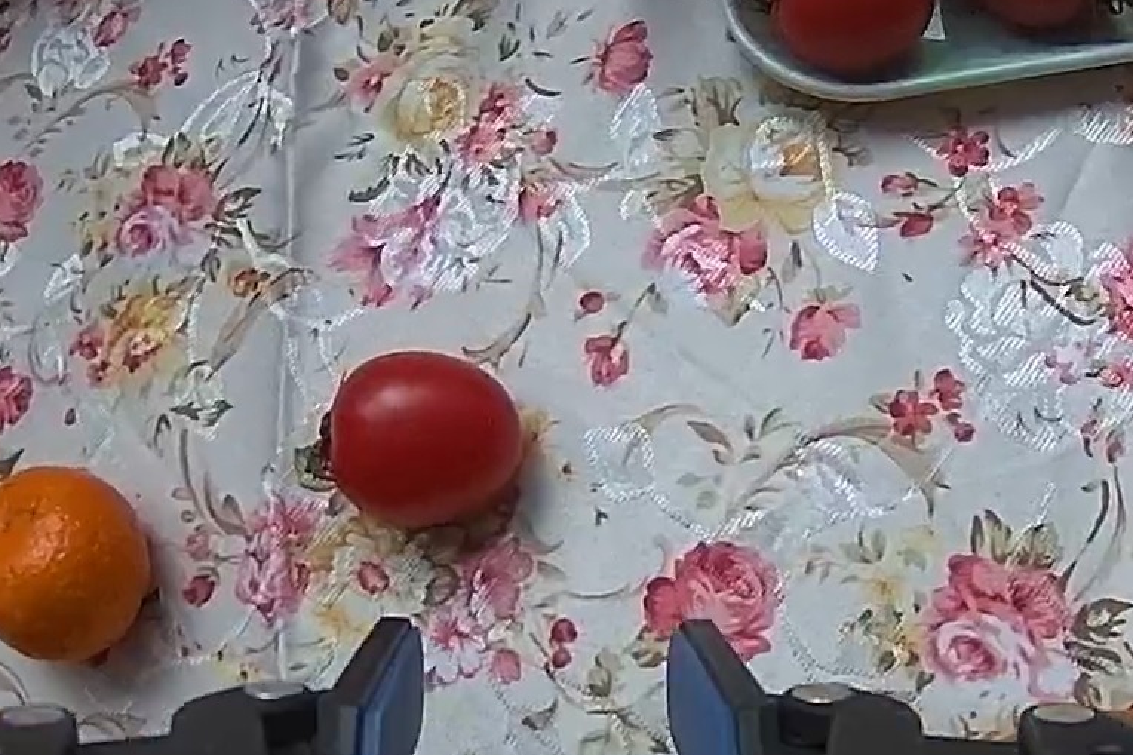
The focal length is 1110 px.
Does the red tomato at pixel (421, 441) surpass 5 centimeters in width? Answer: No
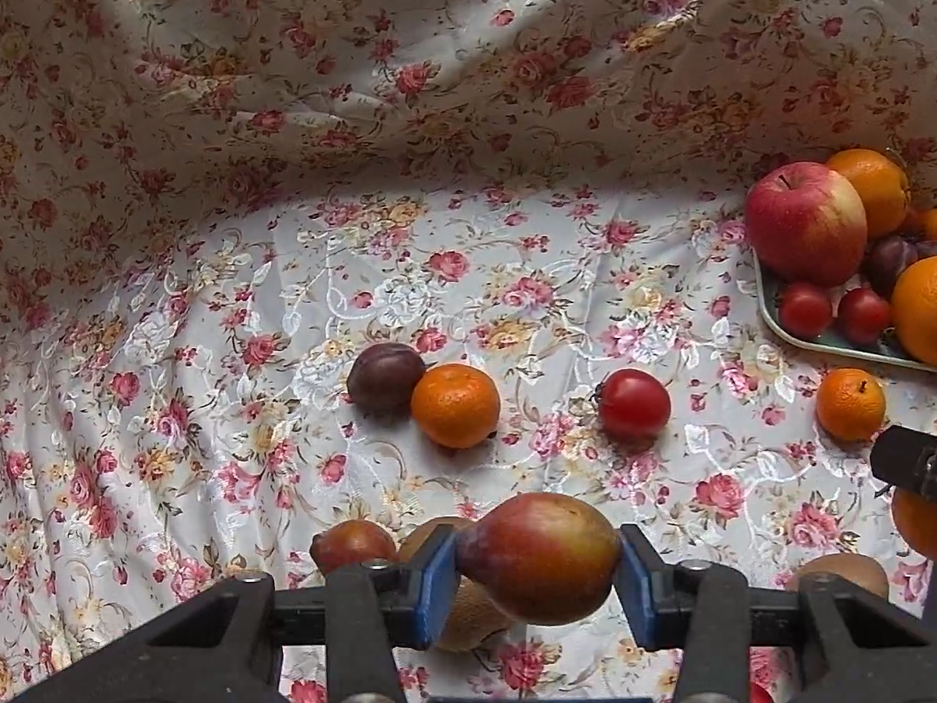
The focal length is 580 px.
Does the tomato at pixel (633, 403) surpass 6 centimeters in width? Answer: No
